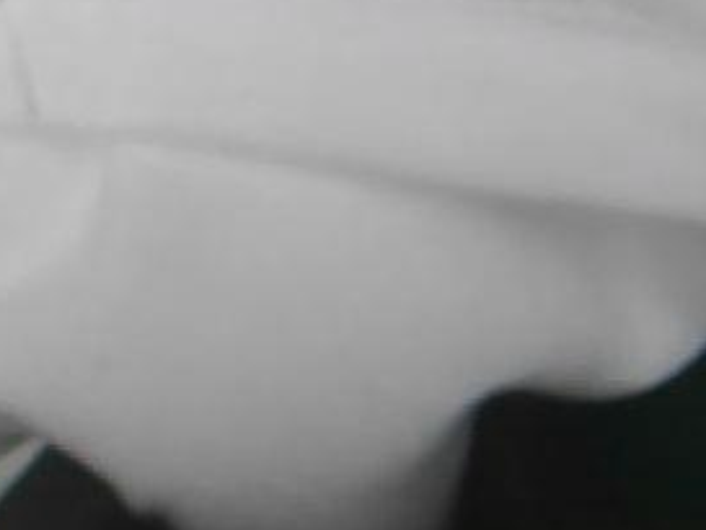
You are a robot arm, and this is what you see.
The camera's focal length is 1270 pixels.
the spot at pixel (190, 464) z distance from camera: 5 inches
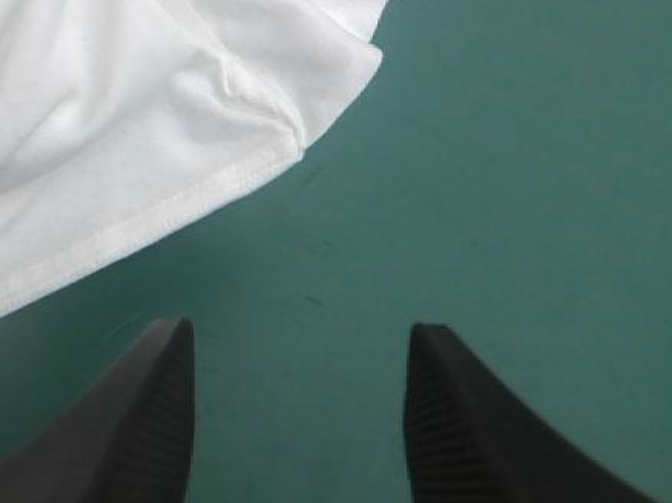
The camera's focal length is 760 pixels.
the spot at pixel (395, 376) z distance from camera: 12 inches
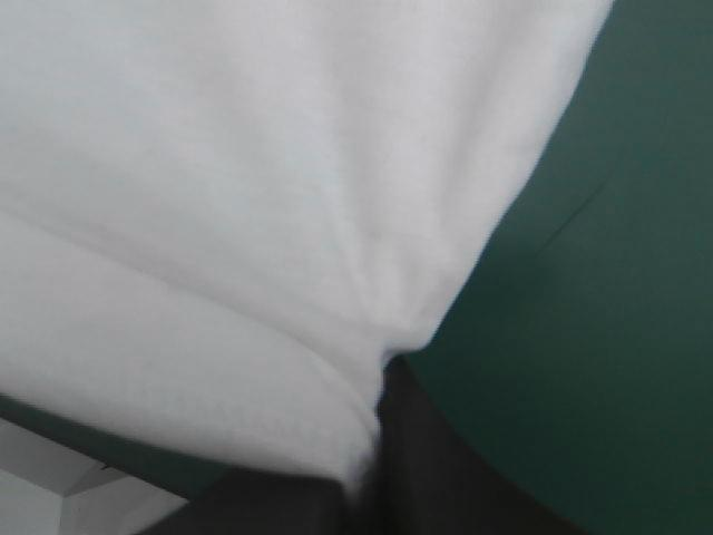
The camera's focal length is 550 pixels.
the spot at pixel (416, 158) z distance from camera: 6 inches
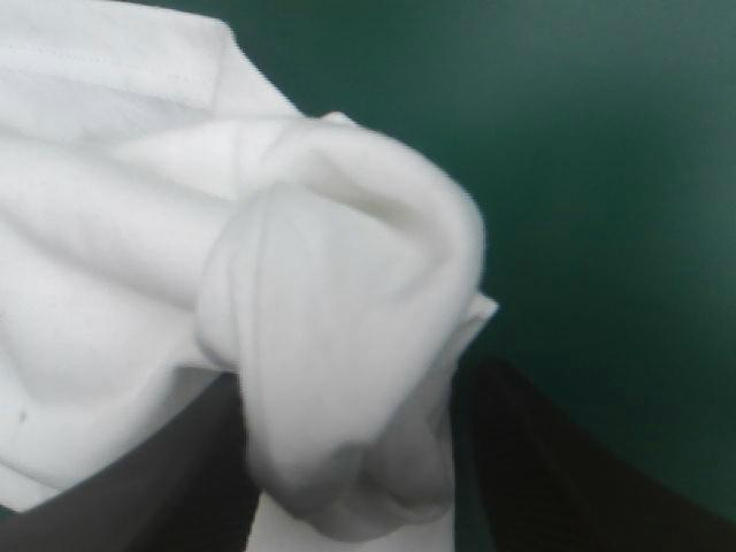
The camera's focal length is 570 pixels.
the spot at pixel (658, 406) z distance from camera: 4 inches
